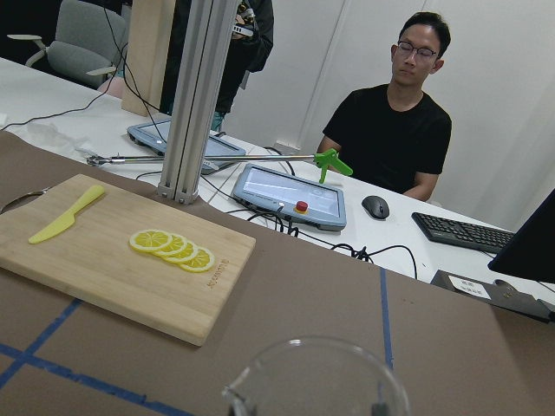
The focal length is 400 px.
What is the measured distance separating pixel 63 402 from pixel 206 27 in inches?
20.04

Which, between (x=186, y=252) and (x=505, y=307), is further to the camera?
(x=505, y=307)

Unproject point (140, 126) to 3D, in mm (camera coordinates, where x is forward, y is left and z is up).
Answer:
(1191, 411, 237)

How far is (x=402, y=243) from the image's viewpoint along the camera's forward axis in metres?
1.083

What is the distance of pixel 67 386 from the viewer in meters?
0.389

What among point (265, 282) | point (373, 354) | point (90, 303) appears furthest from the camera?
point (265, 282)

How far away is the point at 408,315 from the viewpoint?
0.642 meters

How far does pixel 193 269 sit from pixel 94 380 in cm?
19.0

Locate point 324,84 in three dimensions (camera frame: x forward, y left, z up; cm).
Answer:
(247.5, -28.5, 75.4)

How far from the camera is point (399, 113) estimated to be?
1.598m

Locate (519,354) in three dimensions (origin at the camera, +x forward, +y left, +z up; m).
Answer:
(0.634, -0.383, -0.236)

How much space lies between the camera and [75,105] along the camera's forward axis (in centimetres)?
126.4

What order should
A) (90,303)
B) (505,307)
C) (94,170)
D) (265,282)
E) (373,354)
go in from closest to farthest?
(90,303) < (373,354) < (265,282) < (94,170) < (505,307)

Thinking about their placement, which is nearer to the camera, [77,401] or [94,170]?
[77,401]

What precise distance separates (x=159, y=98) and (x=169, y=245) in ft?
3.141

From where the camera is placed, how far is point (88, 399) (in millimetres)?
384

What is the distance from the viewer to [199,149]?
2.234 ft

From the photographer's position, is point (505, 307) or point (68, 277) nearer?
point (68, 277)

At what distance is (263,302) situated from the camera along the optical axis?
570mm

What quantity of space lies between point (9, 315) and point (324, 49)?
2.294 m

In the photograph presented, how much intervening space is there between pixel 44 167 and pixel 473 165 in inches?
96.99

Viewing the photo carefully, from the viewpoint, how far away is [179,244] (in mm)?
583

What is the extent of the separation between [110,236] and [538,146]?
2.444 m
